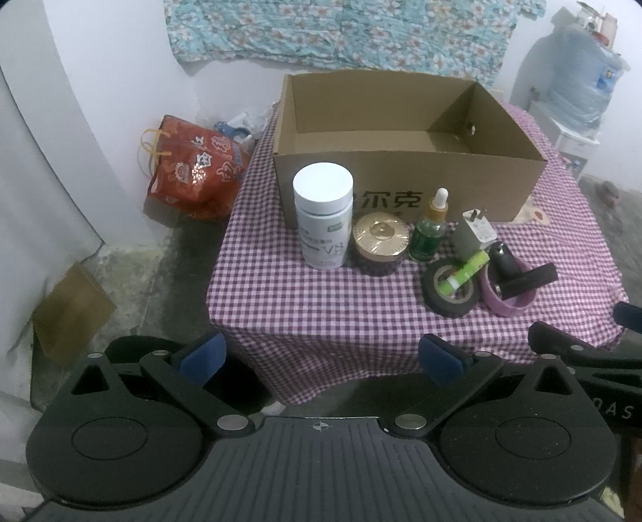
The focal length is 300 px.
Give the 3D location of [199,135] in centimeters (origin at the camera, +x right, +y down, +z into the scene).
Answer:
(-39.0, -40.6, 83.1)

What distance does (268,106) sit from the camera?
1079 mm

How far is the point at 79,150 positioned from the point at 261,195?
2.107 ft

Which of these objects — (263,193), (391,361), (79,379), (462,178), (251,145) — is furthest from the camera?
(251,145)

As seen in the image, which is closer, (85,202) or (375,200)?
(375,200)

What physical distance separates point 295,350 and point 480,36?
1.16 metres

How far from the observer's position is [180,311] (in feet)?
2.68

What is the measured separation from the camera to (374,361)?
0.33 metres

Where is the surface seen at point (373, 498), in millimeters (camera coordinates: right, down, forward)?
(9, 40, 40)

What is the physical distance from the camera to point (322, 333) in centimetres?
28.5

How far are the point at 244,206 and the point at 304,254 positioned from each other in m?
0.12

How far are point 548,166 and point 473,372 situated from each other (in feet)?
1.82

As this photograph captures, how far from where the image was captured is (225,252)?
339mm

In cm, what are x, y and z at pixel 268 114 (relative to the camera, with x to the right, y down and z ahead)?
(-21.5, -59.4, 107.1)

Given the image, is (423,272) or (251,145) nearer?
(423,272)

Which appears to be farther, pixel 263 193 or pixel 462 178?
pixel 263 193

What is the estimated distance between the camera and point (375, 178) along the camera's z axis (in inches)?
11.40

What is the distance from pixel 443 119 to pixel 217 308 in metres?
0.45

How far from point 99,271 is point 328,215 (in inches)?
41.35

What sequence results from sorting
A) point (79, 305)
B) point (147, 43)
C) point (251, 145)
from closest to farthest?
point (147, 43), point (79, 305), point (251, 145)

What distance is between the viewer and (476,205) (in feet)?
1.06

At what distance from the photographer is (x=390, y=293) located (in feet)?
1.00

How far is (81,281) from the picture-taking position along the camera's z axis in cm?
77.7
